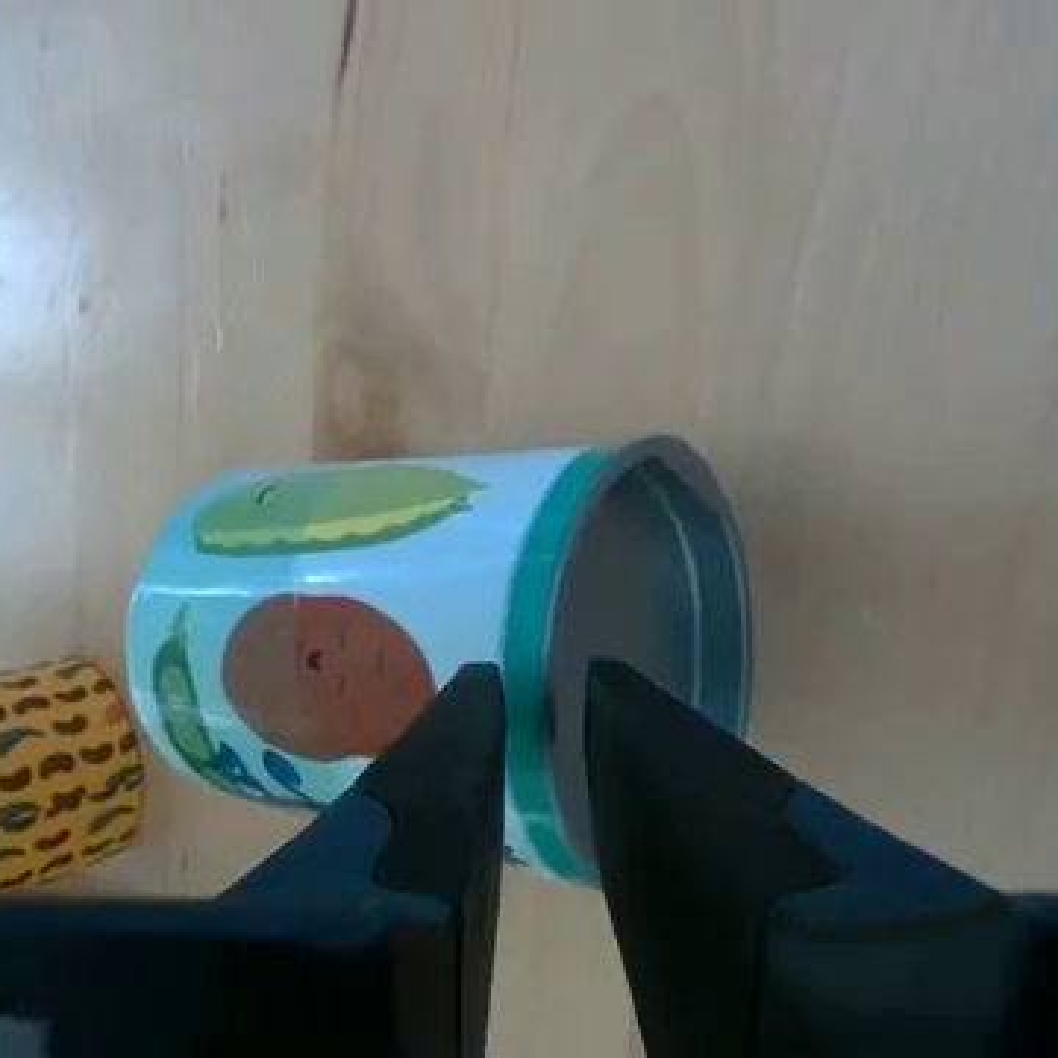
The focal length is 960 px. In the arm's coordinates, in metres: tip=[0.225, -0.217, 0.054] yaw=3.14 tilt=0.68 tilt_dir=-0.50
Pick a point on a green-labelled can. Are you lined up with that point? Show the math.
Green-labelled can: at (377, 662)
Where the gripper would land if it went straight down: (531, 705)
Error right in the image ≈ -0.023 m
Error up in the image ≈ 0.003 m
Image right, in the arm's axes = (cos(yaw), sin(yaw)) = (cos(3.14), sin(3.14)) = (-1.000, 0.002)
Image up, in the arm's axes = (-sin(yaw), cos(yaw)) = (-0.002, -1.000)
Move = error right × image right + error up × image up = -0.023 × (-1.000, 0.002) + 0.003 × (-0.002, -1.000) = (0.023, -0.003) m
New position = tip + move = (0.225, -0.217) + (0.023, -0.003) = (0.248, -0.220) m
Distance to move = √(0.023² + (-0.003)²) = 0.023 m
Lined up (within 0.02 m)? 0.023 ≥ 0.02, so no
